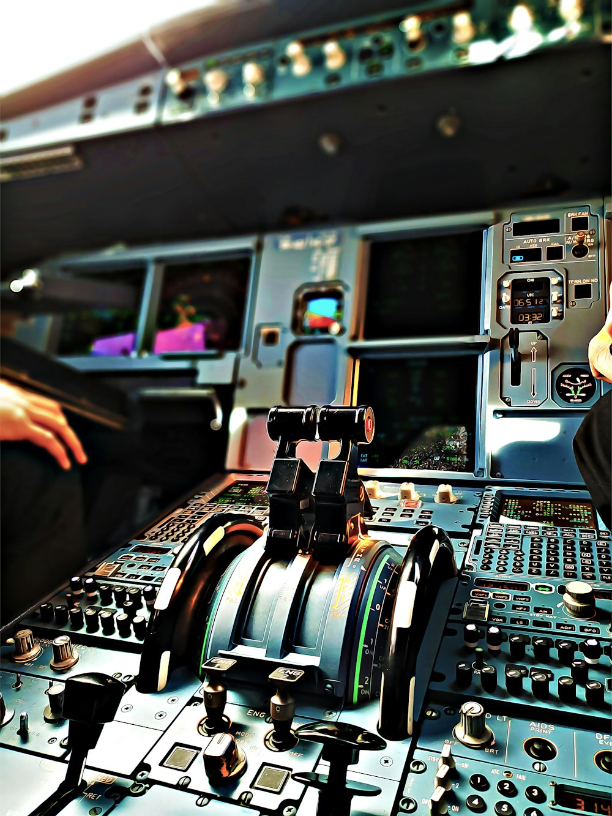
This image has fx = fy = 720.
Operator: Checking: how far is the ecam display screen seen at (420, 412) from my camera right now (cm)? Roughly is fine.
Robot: 98 centimetres
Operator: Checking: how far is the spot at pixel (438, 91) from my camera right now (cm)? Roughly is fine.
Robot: 120 centimetres
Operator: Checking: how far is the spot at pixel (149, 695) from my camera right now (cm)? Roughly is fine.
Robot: 80 centimetres
